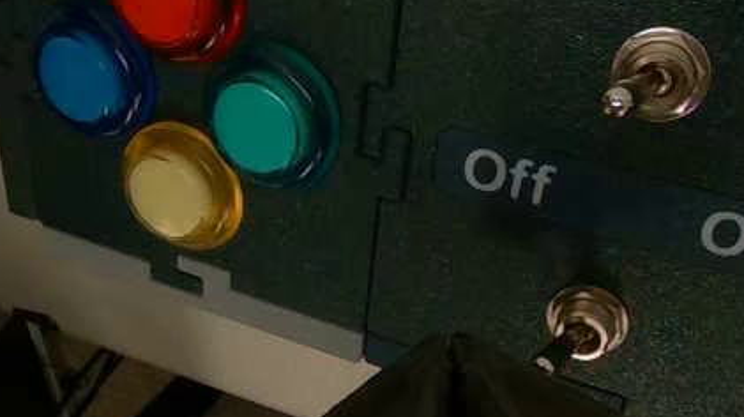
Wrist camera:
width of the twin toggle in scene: 18 mm
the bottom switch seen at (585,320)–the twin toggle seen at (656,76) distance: 53 mm
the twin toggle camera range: 133 mm
